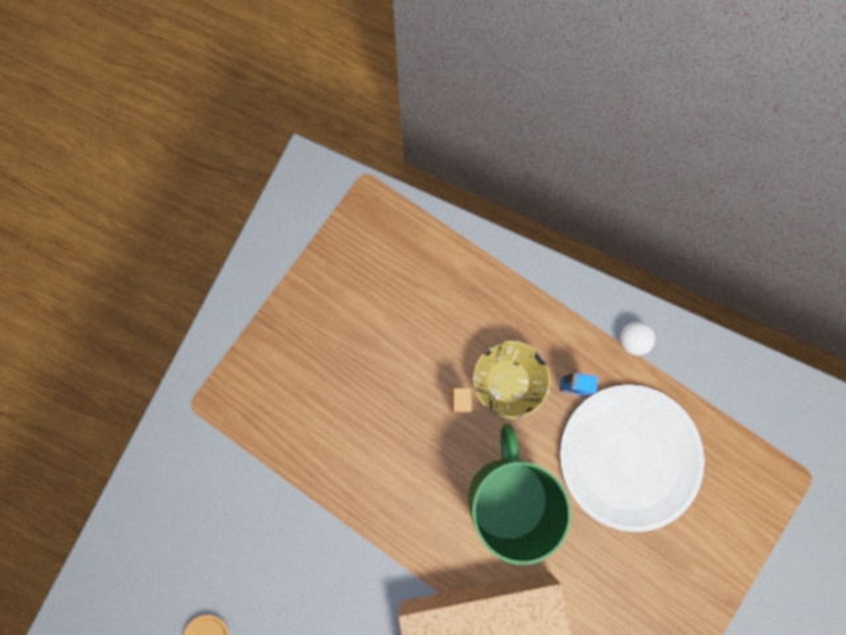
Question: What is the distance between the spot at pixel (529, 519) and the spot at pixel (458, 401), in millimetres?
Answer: Roughly 162 millimetres.

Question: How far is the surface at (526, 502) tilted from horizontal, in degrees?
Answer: Roughly 0°.

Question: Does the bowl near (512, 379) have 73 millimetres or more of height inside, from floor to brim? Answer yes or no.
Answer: No.

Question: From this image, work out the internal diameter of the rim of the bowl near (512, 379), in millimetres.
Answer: Roughly 82 millimetres.

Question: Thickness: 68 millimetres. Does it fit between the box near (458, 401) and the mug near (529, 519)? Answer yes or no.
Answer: No.

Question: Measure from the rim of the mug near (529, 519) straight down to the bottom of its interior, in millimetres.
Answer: Roughly 102 millimetres.

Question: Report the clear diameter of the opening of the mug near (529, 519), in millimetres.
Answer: Roughly 91 millimetres.

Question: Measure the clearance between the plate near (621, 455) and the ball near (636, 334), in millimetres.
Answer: Roughly 36 millimetres.

